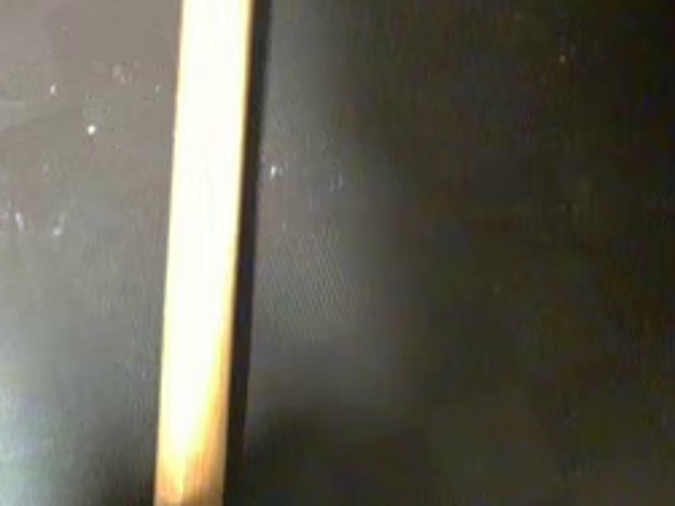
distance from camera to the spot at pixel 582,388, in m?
Around 0.108 m.
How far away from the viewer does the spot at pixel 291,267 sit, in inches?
I'd estimate 4.1 in.
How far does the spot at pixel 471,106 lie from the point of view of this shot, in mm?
It's about 111 mm away.
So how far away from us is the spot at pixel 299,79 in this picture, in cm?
About 10.8 cm from the camera.
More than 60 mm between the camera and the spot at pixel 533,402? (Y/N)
Y
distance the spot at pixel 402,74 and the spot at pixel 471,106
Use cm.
It comes to 0.9 cm.
